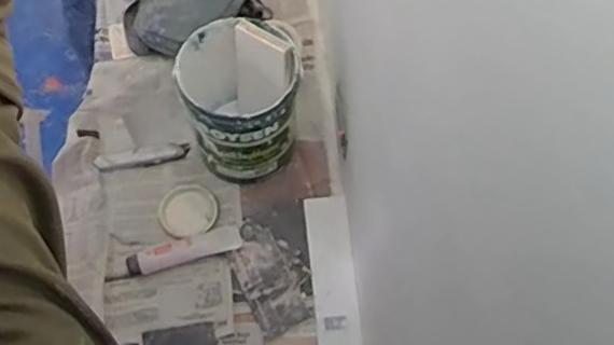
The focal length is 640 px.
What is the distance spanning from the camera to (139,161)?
1.102 m

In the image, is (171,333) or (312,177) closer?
(171,333)

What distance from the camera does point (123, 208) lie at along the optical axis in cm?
106.0

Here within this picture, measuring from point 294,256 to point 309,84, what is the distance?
349 mm

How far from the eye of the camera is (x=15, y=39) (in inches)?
93.18

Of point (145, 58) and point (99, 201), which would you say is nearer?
point (99, 201)

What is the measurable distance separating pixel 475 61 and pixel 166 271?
0.597 m

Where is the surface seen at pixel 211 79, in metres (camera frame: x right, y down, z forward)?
(-0.169, -0.165, 1.140)

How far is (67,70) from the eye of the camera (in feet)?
7.449

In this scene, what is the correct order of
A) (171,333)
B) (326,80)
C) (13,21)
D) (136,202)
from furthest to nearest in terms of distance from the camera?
(13,21)
(326,80)
(136,202)
(171,333)

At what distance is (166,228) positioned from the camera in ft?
3.427

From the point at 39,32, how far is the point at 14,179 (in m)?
2.304

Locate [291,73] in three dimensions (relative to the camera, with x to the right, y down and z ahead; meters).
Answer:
(-0.023, -0.144, 0.939)

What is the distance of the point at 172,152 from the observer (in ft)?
3.652

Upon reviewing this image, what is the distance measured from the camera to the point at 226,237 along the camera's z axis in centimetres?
104.0

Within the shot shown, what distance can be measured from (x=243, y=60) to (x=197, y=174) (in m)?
0.210

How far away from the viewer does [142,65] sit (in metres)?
1.189

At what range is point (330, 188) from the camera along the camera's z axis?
1115mm

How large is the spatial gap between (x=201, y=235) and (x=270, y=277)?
0.132 meters

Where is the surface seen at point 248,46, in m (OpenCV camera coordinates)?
(-0.100, -0.214, 1.095)

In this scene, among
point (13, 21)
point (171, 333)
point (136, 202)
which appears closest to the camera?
point (171, 333)

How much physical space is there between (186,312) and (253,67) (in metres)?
0.417

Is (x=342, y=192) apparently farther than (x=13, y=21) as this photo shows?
No
